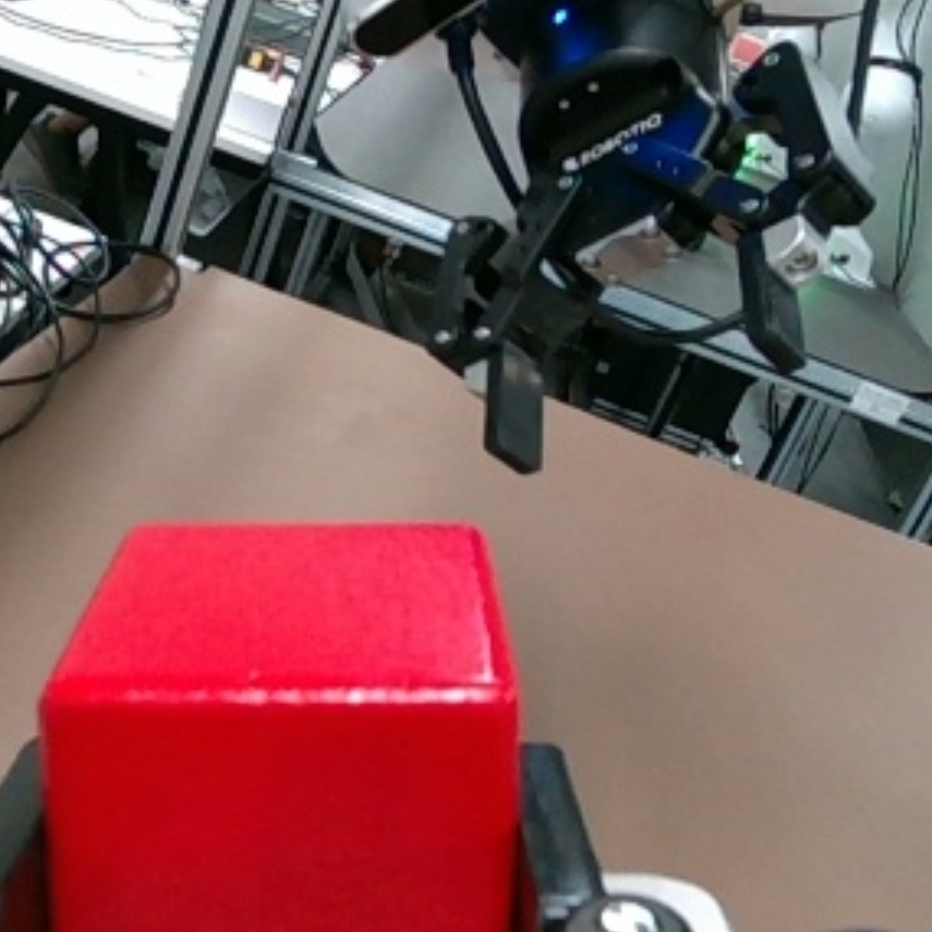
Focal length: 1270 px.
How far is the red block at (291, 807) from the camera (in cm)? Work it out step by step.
Actual size ≈ 4.8 cm
Endpoints: (48, 811), (516, 804)
Size in the image = sqrt((516 - 48)^2 + (811 - 804)^2) = 468 px
Depth = focal length * actual size / size in the image = 1270 * 4.8 / 468 = 13.0 cm
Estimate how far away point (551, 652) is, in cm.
97.5
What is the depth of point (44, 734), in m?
0.13
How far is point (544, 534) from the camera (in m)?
1.15
